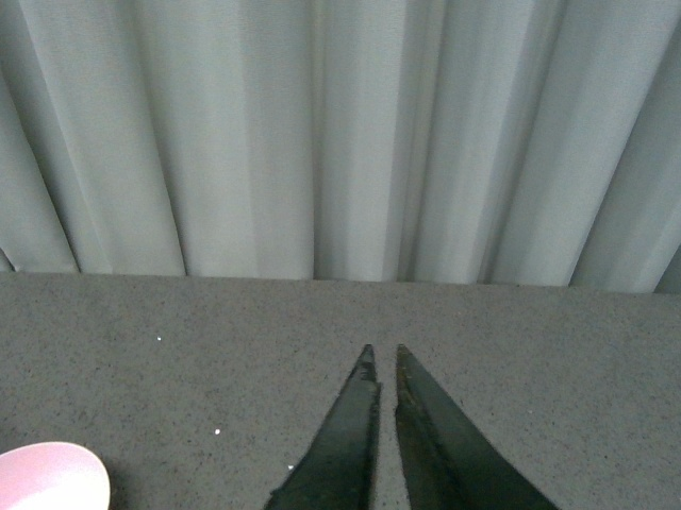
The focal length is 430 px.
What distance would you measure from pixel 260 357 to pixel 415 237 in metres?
0.272

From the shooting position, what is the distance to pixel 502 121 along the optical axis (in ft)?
1.519

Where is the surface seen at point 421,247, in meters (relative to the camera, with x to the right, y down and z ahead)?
(0.115, -0.019, 0.602)

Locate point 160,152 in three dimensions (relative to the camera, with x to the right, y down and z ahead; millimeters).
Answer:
(-212, -126, 493)

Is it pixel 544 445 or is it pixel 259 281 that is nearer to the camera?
pixel 544 445

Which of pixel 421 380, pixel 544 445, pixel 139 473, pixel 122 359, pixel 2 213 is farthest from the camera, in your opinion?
pixel 2 213

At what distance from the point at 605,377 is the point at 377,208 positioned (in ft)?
1.033

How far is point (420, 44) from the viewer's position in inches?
17.38

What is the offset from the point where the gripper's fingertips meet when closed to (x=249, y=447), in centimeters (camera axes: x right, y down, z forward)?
(-8.8, 14.3, 27.0)

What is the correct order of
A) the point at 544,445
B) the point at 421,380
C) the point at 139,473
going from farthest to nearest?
1. the point at 544,445
2. the point at 139,473
3. the point at 421,380

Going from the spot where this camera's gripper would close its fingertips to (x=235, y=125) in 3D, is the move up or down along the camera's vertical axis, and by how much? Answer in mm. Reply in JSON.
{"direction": "up", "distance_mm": 168}

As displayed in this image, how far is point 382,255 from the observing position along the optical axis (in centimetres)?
56.7

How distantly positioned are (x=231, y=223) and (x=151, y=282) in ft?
0.488

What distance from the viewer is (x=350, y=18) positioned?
41.6 cm

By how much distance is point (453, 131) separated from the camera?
501mm

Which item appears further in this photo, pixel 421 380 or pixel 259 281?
pixel 259 281

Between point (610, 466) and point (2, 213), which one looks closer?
point (610, 466)

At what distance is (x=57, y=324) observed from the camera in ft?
1.632

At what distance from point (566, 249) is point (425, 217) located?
19.5 centimetres

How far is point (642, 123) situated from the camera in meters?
0.518

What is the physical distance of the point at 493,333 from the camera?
0.507 meters

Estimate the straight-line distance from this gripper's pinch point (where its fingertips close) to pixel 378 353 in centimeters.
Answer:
38.2

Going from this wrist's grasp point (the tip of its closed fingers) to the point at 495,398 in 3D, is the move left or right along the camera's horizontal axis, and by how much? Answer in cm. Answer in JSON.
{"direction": "right", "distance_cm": 14.7}

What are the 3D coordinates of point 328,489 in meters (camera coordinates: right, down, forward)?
(-0.002, 0.033, 0.060)

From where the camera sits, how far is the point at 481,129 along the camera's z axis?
0.479 meters

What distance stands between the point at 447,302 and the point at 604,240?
10.18 inches

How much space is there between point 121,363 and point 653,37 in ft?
2.081
